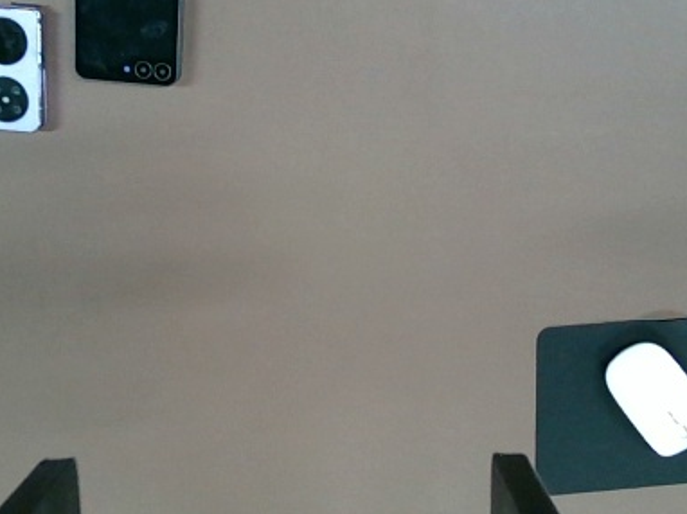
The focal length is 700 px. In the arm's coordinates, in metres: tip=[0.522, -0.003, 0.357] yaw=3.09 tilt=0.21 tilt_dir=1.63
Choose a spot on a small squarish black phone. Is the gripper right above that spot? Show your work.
Small squarish black phone: pixel (128, 20)
Going straight down, the gripper lands at: (307, 148)
Error right in the picture ≈ -0.119 m
Error up in the picture ≈ 0.093 m
Picture right, in the arm's axes = (cos(yaw), sin(yaw)) = (cos(3.09), sin(3.09)) = (-0.999, 0.052)
Picture up, in the arm's axes = (-sin(yaw), cos(yaw)) = (-0.052, -0.999)
Move = error right × picture right + error up × picture up = -0.119 × (-0.999, 0.052) + 0.093 × (-0.052, -0.999) = (0.114, -0.099) m
Goal = tip + move = (0.522, -0.003) + (0.114, -0.099) = (0.636, -0.102) m
Distance to move = √(0.114² + (-0.099)²) = 0.151 m
Lined up (within 0.02 m)? 0.151 ≥ 0.02, so no
